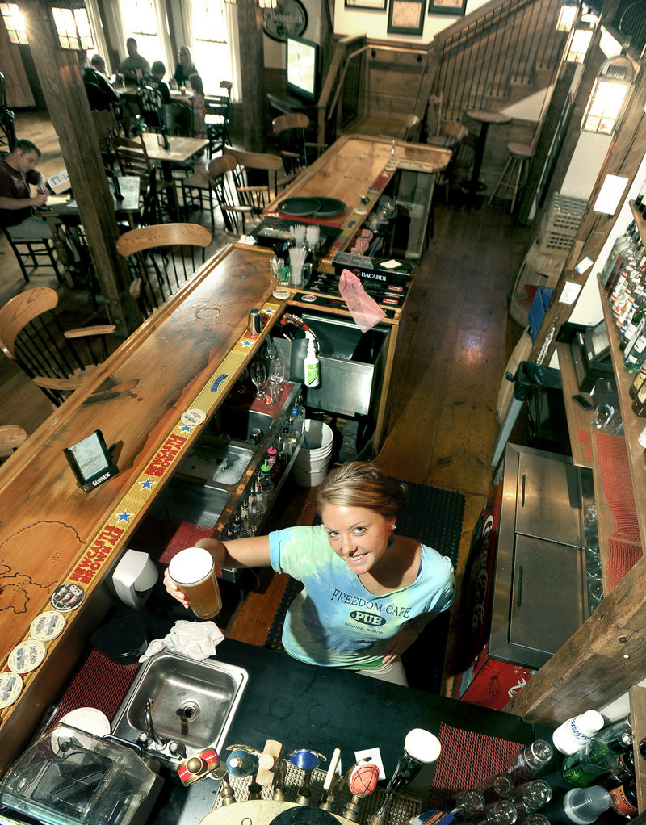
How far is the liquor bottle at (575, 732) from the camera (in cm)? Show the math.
Opposite edges: (556, 749), (600, 713)
Actual size: about 16.7 cm
Size in pixels = sqrt((600 - 556)^2 + (749 - 713)^2) = 57 px
Focal length: about 470 px
Distance = focal length * actual size / size in pixels = 470 * 16.7 / 57 = 137.7 cm
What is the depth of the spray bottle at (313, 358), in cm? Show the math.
Opposite edges: (310, 330), (310, 387)
Actual size: about 36.0 cm
Size in pixels = 387 - 330 = 57 px
Distance = focal length * actual size / size in pixels = 470 * 36.0 / 57 = 296.8 cm
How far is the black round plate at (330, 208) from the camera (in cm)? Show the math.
Opposite edges: (317, 210), (346, 209)
Actual size: about 25.3 cm
Size in pixels = sqrt((346 - 317)^2 + (210 - 209)^2) = 29 px
Distance = focal length * actual size / size in pixels = 470 * 25.3 / 29 = 410.0 cm
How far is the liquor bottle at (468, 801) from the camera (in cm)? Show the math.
Opposite edges: (454, 803), (484, 803)
Actual size: about 8.3 cm
Size in pixels = 484 - 454 = 30 px
Distance = focal length * actual size / size in pixels = 470 * 8.3 / 30 = 130.0 cm
